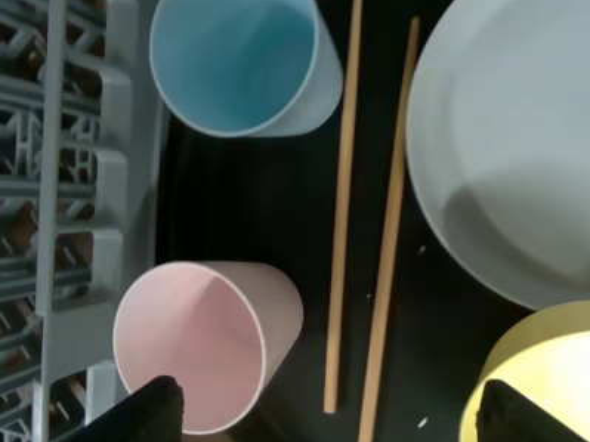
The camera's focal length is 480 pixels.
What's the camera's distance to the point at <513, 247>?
0.243 m or so.
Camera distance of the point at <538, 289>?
Depth: 0.236 m.
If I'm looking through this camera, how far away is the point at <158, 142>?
About 0.274 m.
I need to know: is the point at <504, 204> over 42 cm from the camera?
no
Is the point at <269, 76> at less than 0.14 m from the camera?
no
